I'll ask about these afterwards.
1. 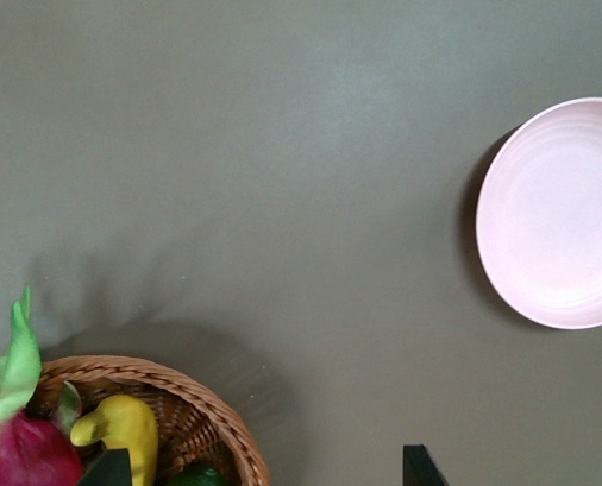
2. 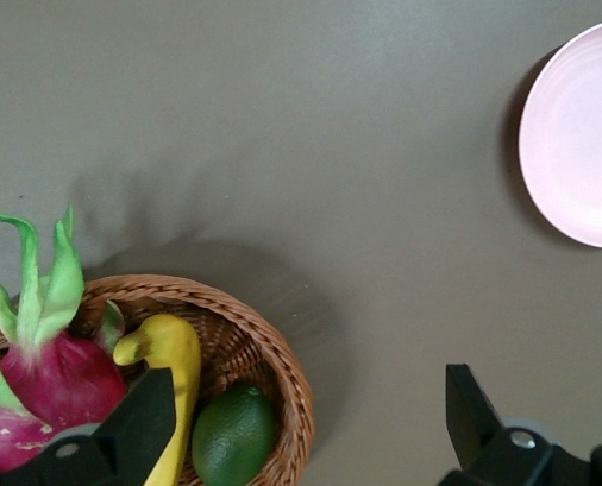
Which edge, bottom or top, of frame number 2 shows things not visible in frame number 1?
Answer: bottom
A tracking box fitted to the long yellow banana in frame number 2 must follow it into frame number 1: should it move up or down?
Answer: down
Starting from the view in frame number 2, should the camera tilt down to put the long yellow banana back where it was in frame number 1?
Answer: no
